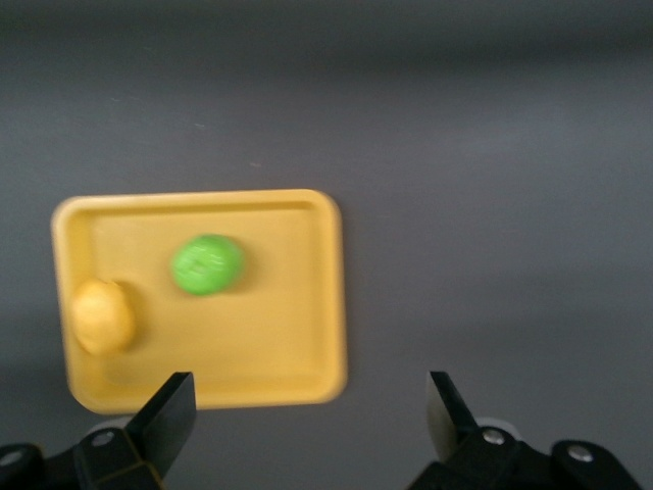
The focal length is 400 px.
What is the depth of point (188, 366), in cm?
51.0
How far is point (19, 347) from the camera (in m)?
0.499
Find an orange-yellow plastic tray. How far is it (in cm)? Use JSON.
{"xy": [259, 342], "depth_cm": 51.2}
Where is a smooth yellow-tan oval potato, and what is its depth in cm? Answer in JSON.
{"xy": [103, 316], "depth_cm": 45.5}
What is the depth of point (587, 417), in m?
0.549
